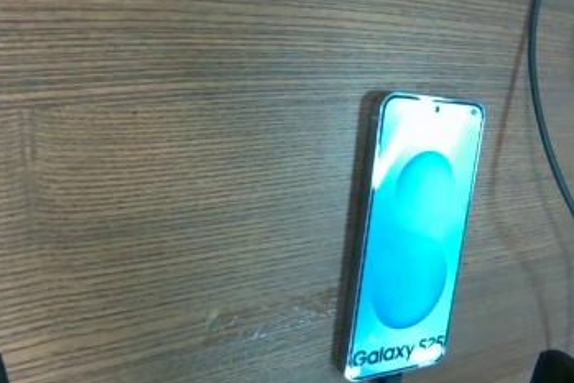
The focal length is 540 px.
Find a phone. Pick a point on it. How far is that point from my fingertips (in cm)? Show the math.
Where the fingertips would meet: pixel (267, 381), depth ≈ 9.5 cm
Phone: pixel (423, 160), depth ≈ 26.3 cm
Forward = object depth - fingertip depth = 26.3 - 9.5 = 16.8 cm
Right of the fingertips ≈ 7.5 cm
Down from the fingertips ≈ -5.0 cm
Total distance = √(forward² + right² + down²) = √(16.8² + 7.5² + (-5.0)²) = 19.1 cm
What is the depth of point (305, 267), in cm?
25.1
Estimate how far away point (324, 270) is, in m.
0.26
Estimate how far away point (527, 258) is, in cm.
33.8
